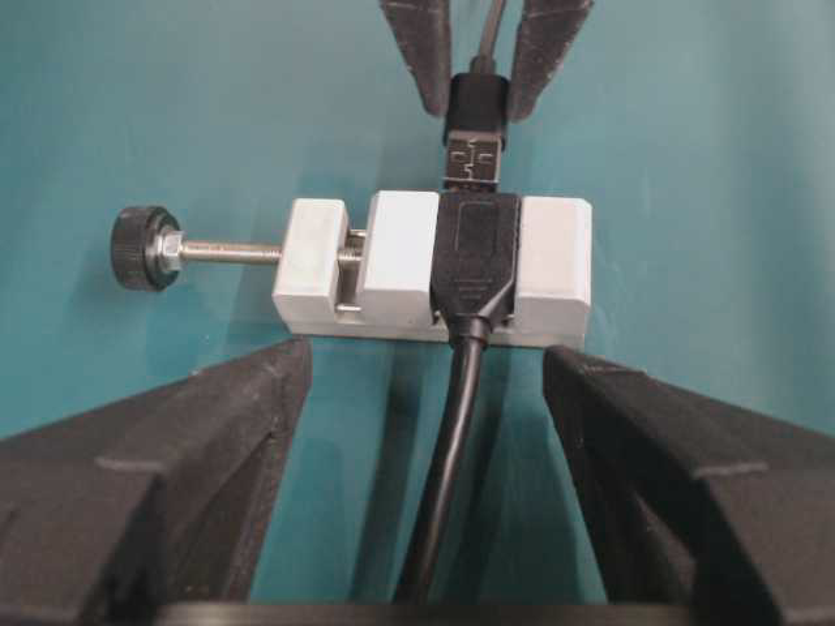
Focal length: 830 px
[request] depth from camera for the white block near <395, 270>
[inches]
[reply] 6.7
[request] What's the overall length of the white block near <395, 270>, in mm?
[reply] 29
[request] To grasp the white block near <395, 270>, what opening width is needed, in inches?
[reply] 0.6
